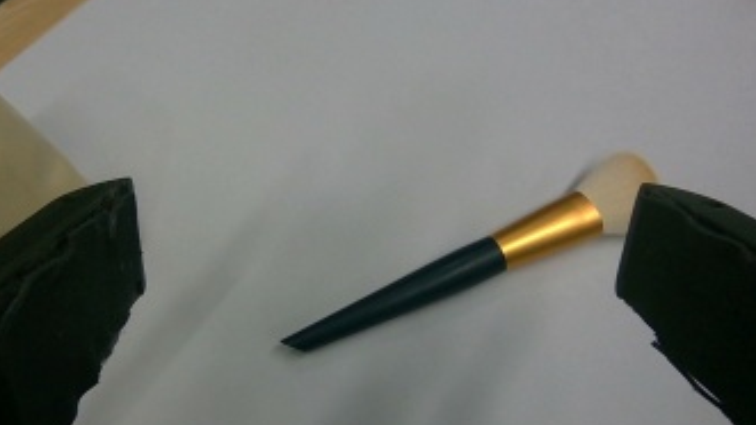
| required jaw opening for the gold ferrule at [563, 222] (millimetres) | 18 |
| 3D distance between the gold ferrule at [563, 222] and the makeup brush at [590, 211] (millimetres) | 13 |
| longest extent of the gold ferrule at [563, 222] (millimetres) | 44 |
